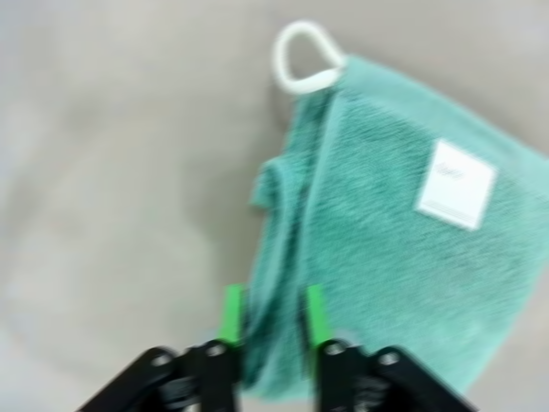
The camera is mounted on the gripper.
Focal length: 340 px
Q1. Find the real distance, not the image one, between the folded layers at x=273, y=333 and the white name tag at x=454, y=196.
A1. ~10.0 cm

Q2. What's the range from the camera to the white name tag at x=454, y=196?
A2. ~13.2 cm

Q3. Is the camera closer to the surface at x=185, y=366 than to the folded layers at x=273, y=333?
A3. yes

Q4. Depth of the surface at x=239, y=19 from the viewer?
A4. ~14.3 cm

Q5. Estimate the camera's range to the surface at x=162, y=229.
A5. ~17.4 cm

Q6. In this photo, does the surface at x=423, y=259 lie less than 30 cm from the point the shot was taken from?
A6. yes

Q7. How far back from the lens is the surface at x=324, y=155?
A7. ~13.1 cm

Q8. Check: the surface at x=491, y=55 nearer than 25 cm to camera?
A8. yes

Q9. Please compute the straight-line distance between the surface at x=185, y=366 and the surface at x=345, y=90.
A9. ~11.6 cm

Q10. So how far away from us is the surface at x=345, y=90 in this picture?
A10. ~13.0 cm

